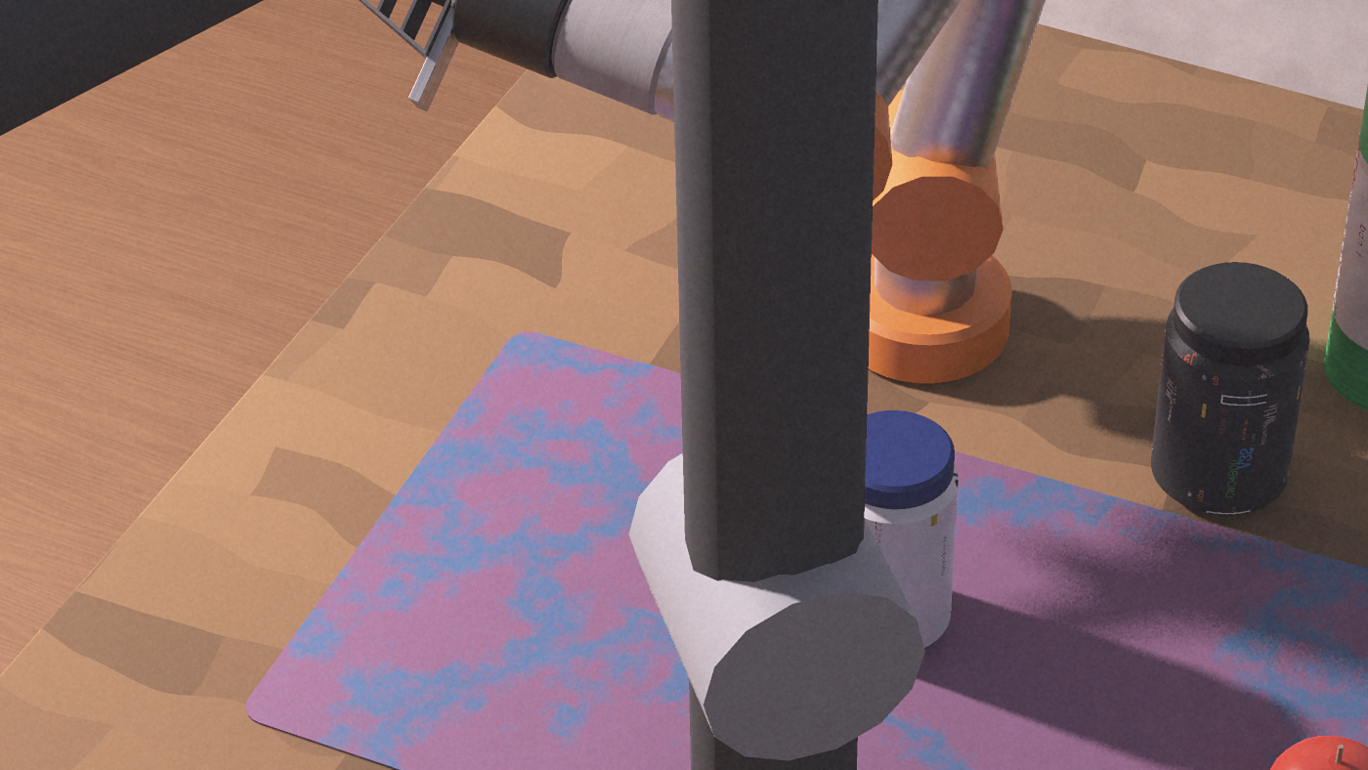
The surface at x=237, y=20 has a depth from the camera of 310 cm.
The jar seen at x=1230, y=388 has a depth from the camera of 158 cm.
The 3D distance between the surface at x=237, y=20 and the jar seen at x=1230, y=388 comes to 171 cm.
